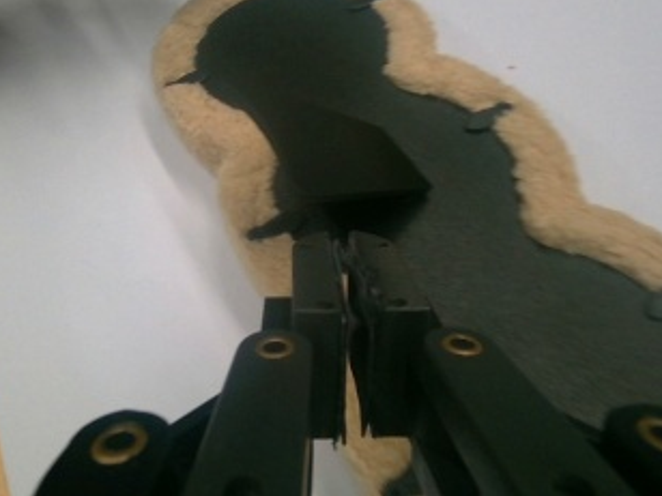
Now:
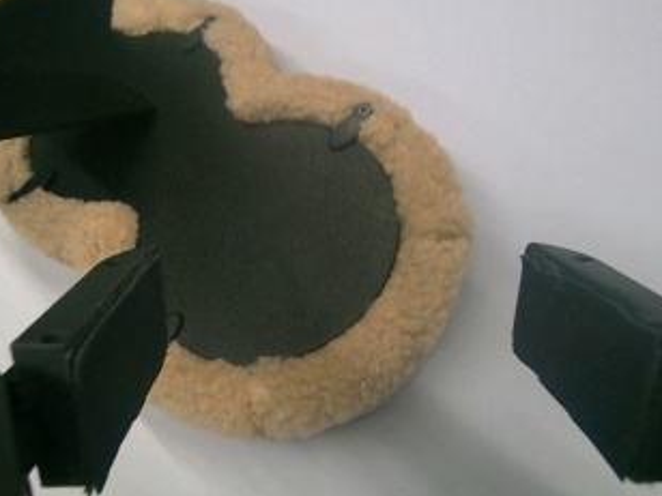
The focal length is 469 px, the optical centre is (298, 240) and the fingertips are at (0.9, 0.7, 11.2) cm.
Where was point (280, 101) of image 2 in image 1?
[596, 239]
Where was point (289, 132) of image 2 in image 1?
[591, 272]
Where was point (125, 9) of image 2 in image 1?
[405, 59]
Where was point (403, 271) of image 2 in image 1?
out of view
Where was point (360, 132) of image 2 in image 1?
out of view
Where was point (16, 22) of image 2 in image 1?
[270, 28]
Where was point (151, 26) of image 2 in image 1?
[433, 89]
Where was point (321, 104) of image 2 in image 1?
[646, 260]
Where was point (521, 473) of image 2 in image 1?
out of view
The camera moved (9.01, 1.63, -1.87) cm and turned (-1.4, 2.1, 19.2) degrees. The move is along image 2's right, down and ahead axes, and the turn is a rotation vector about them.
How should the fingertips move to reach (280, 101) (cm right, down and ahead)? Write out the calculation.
In image 1: (596, 239)
Lens distortion: small
Without the rotation = (596, 239) rotated by (1.4, -2.1, -19.2) degrees = (555, 135)
Parallax in x = 555 - 280 = 275 px
Pixels from centre = 555 - 298 = 257 px
Depth = (focal length * move right - pixels from centre * move ahead) / parallax = (469 * 9.01 - 257 * (-1.87)) / 275 = (4225.69 - (-480.59)) / 275 = 4706.28 / 275 = 17.1 cm
Right of the camera = (x - centre x) * depth / focal length = (280 - 298) * 17.1 / 469 = -0.7 cm
Down from the camera = (y - centre y) * depth / focal length = (101 - 240) * 17.1 / 469 = -5.1 cm
Offset = (right, down, depth) - fingertips = (-0.7, -5.1, 17.1) - (0.9, 0.7, 11.2) = (-1.6, -5.8, 5.9) cm
Between the fingers? no
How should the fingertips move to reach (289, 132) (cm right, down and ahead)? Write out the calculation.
In image 1: (591, 272)
Lens distortion: small
Without the rotation = (591, 272) rotated by (1.4, -2.1, -19.2) degrees = (561, 167)
Parallax in x = 561 - 289 = 272 px
Pixels from centre = 561 - 298 = 263 px
Depth = (focal length * move right - pixels from centre * move ahead) / parallax = (469 * 9.01 - 263 * (-1.87)) / 272 = (4225.69 - (-491.81)) / 272 = 4717.5 / 272 = 17.3 cm
Right of the camera = (x - centre x) * depth / focal length = (289 - 298) * 17.3 / 469 = -0.3 cm
Down from the camera = (y - centre y) * depth / focal length = (132 - 240) * 17.3 / 469 = -4.0 cm
Offset = (right, down, depth) - fingertips = (-0.3, -4.0, 17.3) - (0.9, 0.7, 11.2) = (-1.2, -4.7, 6.1) cm
Between the fingers? no
